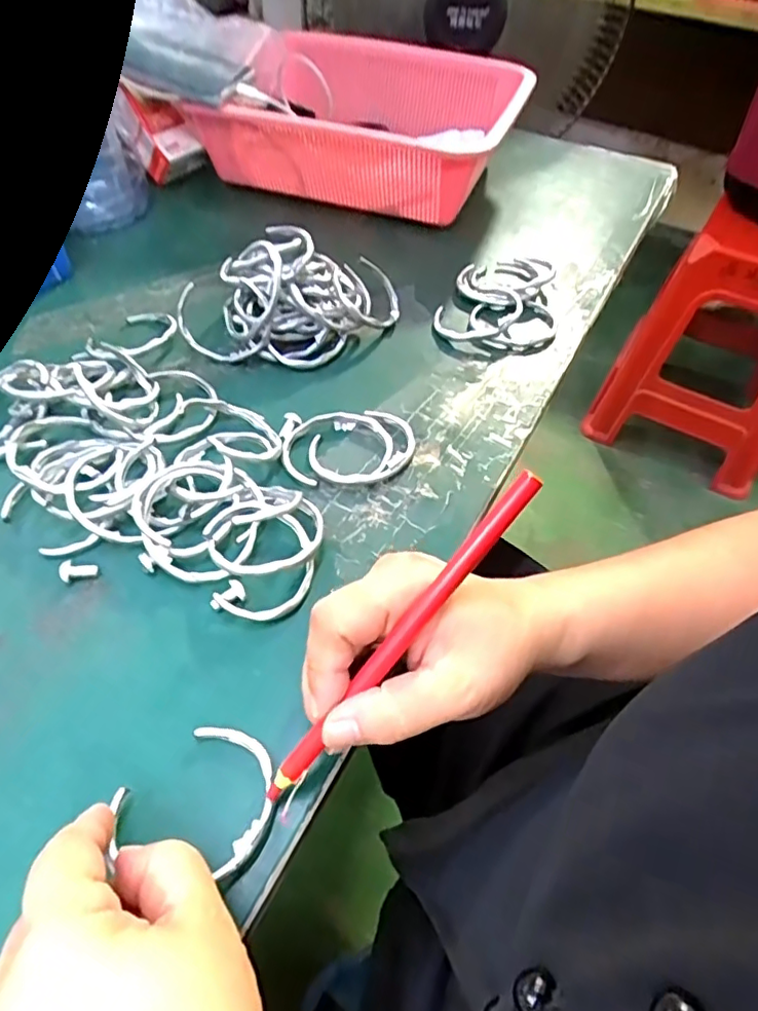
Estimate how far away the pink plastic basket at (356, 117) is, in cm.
56.3
